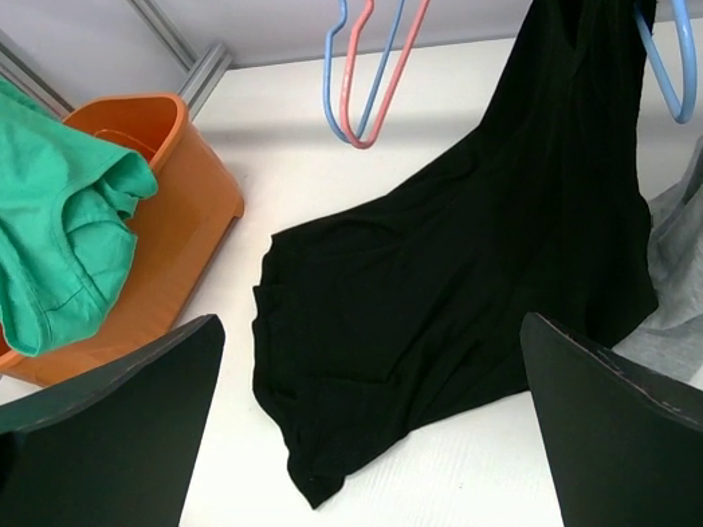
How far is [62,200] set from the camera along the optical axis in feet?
1.586

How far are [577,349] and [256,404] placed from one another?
49.5 centimetres

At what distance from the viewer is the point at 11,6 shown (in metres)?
0.798

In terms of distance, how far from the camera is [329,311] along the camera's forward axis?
0.583 meters

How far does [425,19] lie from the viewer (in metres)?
0.777

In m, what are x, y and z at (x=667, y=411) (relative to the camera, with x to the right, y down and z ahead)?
(0.049, 0.023, 0.079)

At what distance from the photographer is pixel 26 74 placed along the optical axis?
2.377 feet

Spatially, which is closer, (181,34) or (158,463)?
(158,463)

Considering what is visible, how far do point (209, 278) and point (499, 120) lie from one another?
41.6 cm

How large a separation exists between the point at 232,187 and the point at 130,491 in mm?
654

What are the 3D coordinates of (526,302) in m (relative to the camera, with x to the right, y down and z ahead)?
(0.155, 0.034, 0.455)

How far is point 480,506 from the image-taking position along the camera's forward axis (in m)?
0.419

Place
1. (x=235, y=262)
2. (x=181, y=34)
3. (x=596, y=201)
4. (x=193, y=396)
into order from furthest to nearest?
1. (x=181, y=34)
2. (x=235, y=262)
3. (x=596, y=201)
4. (x=193, y=396)

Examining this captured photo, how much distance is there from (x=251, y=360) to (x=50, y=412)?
53.1 cm

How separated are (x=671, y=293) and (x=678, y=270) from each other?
0.067 ft

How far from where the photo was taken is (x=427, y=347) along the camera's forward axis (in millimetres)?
498

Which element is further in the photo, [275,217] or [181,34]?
[181,34]

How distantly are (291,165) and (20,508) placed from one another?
718mm

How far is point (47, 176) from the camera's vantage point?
0.487 m

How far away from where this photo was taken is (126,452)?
96mm

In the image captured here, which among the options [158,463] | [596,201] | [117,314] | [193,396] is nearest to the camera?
[158,463]

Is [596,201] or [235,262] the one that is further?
[235,262]

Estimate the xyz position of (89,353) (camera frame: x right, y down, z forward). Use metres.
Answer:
(-0.279, 0.096, 0.565)
